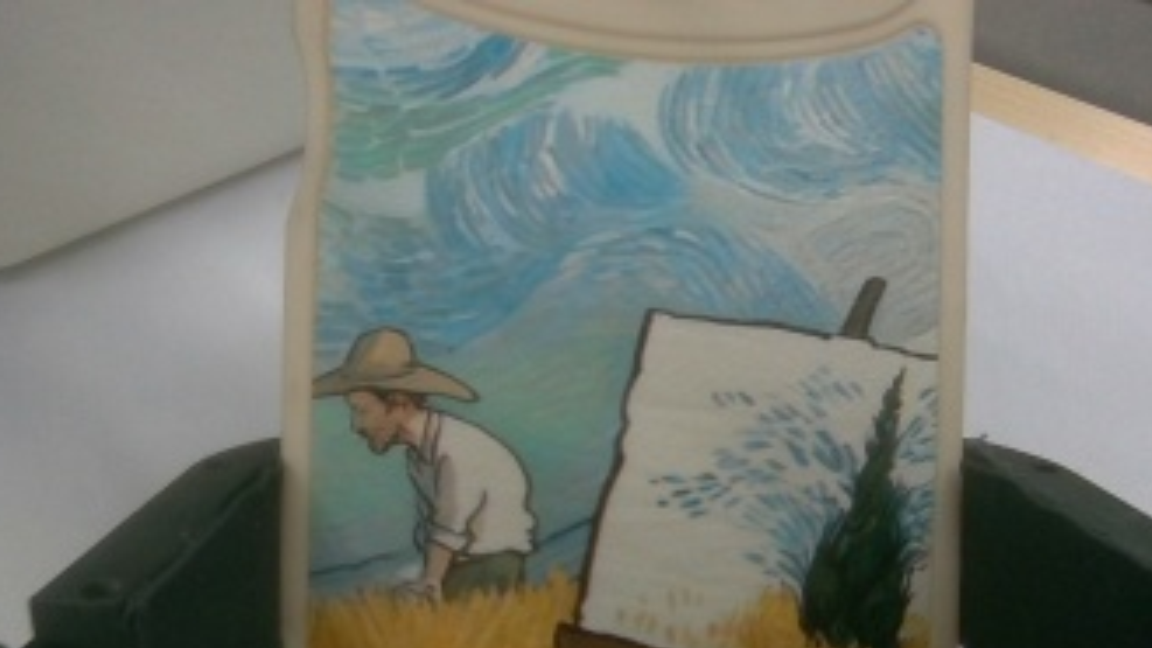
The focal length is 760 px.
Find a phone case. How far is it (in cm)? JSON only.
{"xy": [625, 436], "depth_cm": 7.5}
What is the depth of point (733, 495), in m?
0.075
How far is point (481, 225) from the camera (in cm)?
7.7
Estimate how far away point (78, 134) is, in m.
0.258
